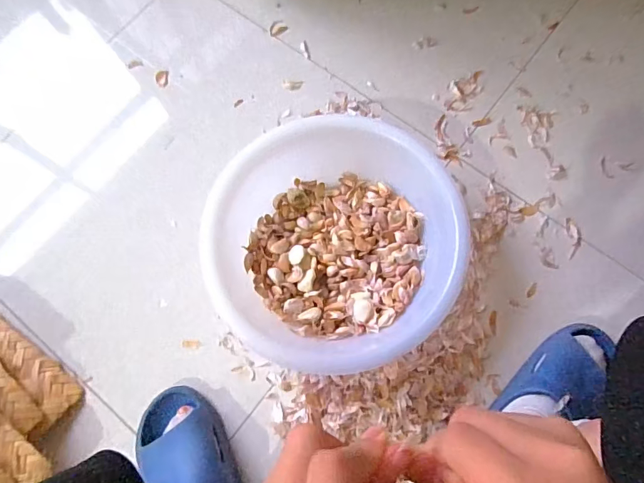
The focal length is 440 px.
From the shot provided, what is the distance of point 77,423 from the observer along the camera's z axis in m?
0.588

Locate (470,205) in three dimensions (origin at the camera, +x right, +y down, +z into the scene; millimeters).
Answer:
(221, -53, 639)

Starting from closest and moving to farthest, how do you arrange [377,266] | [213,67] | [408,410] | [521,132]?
[408,410] → [377,266] → [521,132] → [213,67]

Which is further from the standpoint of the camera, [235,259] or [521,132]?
[521,132]

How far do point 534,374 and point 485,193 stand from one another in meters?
0.263

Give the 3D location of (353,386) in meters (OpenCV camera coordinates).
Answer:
(0.042, 0.186, 0.559)

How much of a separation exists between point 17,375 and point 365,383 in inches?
18.30

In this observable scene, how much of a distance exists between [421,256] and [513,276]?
5.41 inches

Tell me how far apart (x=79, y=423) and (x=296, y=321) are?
31.7cm

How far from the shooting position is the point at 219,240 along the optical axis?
565mm

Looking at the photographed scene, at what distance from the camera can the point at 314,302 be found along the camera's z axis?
0.594m

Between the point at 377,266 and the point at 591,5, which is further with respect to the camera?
the point at 591,5

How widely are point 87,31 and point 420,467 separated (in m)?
2.592

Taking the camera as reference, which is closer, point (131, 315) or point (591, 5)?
point (131, 315)

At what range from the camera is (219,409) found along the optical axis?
58.7cm

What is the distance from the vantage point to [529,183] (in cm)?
64.6

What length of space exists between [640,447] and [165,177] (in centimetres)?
66.0

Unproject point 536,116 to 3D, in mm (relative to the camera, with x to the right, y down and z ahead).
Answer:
(336, -195, 670)

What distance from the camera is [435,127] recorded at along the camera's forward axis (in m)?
0.681

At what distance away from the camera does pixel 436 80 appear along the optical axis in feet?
2.307

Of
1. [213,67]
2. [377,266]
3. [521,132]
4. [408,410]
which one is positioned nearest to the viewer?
[408,410]

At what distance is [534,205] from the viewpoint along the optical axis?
2.082 ft

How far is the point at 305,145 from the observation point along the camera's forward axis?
0.635m
